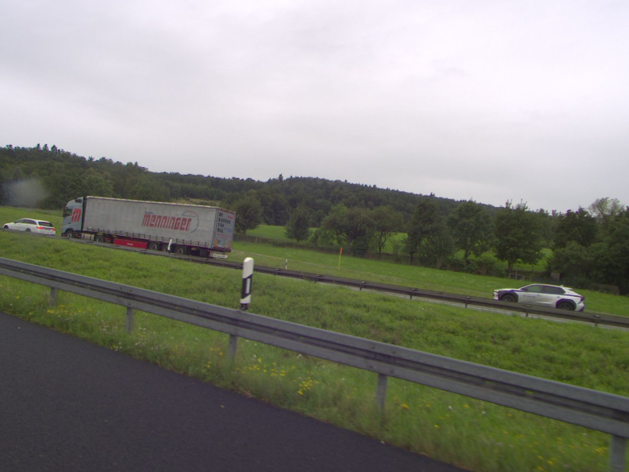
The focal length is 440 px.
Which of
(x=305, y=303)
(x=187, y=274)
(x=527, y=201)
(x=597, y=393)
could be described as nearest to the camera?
(x=597, y=393)

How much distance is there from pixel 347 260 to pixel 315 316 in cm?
4811

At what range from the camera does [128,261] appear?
14125mm

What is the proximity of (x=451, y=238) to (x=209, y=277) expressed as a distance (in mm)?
57366

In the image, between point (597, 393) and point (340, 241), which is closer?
point (597, 393)

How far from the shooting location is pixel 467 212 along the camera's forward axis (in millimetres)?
70825

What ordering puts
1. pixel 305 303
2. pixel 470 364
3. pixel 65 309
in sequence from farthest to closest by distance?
pixel 305 303 > pixel 470 364 > pixel 65 309

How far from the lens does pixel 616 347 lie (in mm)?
8225

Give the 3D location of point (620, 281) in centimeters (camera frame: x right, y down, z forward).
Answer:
(4461, 644, 6687)

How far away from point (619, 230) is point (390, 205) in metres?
31.8

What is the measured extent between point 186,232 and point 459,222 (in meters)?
49.0

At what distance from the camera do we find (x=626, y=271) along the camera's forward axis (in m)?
71.5

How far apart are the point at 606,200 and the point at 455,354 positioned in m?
77.7

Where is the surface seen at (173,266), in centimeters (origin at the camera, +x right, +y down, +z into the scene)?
(-452, 93, 1389)

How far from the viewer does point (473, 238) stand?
7031 cm

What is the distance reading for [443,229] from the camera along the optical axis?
6544 centimetres

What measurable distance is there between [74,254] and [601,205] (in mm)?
78733

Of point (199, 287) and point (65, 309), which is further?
point (199, 287)

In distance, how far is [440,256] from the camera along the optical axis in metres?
65.5

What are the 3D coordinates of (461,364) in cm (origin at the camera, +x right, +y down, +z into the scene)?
(244, 208, 746)

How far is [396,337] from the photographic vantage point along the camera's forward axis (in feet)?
28.6

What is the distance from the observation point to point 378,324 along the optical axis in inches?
365

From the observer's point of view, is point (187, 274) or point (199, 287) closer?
point (199, 287)
